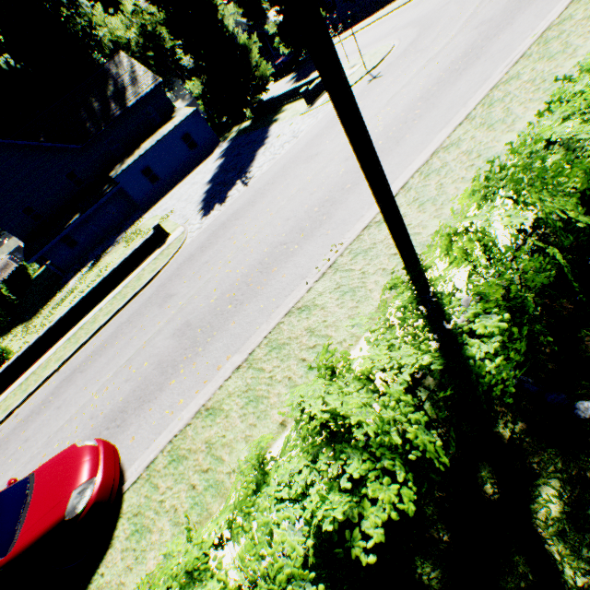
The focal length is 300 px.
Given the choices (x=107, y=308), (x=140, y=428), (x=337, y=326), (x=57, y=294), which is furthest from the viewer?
(x=57, y=294)

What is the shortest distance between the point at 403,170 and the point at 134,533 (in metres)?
9.47

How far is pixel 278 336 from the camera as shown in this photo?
5.99 meters

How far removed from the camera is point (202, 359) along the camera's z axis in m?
7.12

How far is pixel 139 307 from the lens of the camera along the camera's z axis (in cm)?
1173

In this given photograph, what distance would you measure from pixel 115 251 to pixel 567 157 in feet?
83.6

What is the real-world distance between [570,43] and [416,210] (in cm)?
602

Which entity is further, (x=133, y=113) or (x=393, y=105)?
(x=133, y=113)

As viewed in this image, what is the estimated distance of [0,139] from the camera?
82.0 ft

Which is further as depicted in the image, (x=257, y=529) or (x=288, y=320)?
(x=288, y=320)

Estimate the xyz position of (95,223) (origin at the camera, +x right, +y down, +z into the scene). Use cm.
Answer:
(-2068, -740, 3056)

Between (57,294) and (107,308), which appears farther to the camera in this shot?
(57,294)

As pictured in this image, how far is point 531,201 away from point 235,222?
10574mm

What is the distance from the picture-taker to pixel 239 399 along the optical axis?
5445 mm

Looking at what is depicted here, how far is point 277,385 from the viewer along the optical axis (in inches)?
204

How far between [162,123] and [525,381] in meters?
36.0

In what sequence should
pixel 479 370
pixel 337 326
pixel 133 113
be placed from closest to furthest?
pixel 479 370, pixel 337 326, pixel 133 113

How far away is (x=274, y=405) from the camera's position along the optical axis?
4.93 m

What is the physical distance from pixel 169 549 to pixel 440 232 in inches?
153

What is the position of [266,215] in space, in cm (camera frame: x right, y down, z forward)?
(-102, -290, 1073)

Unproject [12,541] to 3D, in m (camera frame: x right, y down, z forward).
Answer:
(-4.41, 3.85, 4.61)

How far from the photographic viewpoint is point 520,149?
3.50 m

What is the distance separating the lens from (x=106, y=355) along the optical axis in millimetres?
10391
